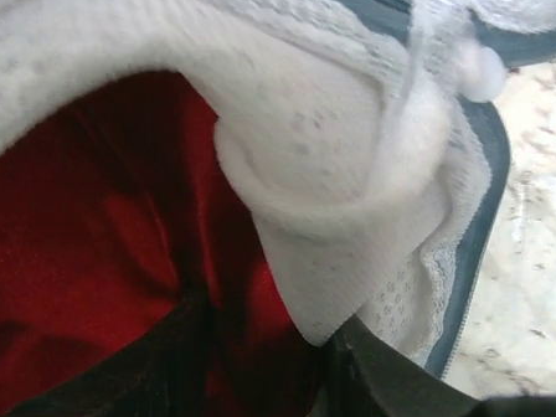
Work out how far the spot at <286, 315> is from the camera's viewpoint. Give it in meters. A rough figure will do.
0.13 meters or so.
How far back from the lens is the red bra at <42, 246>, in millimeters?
It's about 139 millimeters away.
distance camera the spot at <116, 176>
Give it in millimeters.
I'd say 140 millimeters.
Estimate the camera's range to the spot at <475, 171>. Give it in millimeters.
Maybe 135 millimeters.
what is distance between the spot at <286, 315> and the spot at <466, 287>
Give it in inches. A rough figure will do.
It comes to 2 inches.
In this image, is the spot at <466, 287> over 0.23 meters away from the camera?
no
